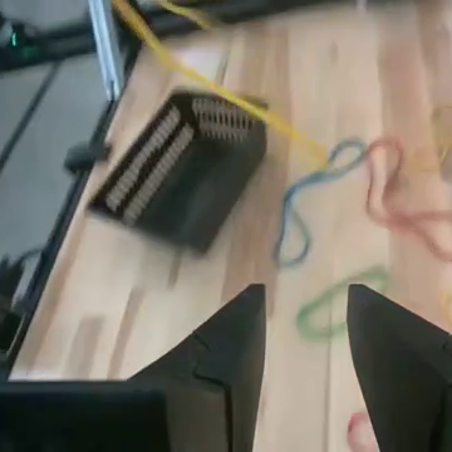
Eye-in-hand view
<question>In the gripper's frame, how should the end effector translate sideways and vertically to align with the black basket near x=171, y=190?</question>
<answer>0.110 meters left and 0.051 meters down.</answer>
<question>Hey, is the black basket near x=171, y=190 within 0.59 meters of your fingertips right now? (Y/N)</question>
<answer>Y.</answer>
